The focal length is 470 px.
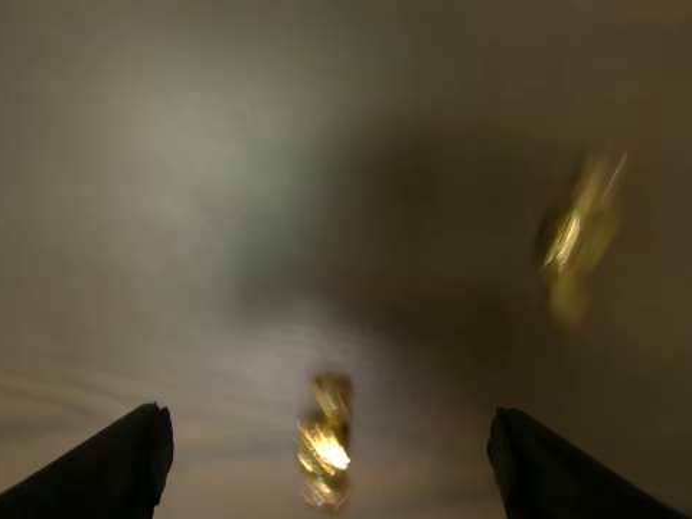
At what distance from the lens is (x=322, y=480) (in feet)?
0.664

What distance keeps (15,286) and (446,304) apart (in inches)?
6.90

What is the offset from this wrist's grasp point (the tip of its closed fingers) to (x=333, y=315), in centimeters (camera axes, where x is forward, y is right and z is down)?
(9.2, -0.3, -0.9)

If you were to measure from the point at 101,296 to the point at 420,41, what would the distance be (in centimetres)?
16.0

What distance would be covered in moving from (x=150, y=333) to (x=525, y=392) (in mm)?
157

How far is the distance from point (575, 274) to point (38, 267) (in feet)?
0.709

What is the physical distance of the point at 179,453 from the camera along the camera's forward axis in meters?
0.200

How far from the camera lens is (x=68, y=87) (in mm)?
176

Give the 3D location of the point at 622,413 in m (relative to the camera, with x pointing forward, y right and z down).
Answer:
(0.199, 0.116, 0.065)

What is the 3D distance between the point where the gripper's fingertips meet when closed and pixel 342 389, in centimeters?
10.0

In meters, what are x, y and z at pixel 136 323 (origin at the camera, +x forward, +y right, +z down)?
(0.191, -0.086, 0.026)

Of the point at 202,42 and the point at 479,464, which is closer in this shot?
the point at 202,42

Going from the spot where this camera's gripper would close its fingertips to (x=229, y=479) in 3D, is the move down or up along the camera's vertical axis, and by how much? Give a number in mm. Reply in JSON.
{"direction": "down", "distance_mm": 64}

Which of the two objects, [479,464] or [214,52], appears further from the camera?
[479,464]

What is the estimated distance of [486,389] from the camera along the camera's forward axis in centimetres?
19.7

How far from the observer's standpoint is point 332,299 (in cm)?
19.0

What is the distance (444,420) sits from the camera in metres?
0.199

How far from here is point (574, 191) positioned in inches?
7.26

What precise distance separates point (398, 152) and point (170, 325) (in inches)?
4.51

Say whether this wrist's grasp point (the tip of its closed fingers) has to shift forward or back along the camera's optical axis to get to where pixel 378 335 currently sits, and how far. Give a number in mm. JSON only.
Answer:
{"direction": "forward", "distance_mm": 93}

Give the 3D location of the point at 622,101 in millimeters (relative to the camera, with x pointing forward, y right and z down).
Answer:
(180, 104, -59)

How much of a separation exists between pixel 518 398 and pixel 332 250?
0.100 metres

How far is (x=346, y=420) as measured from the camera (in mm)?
199

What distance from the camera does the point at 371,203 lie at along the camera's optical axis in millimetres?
184
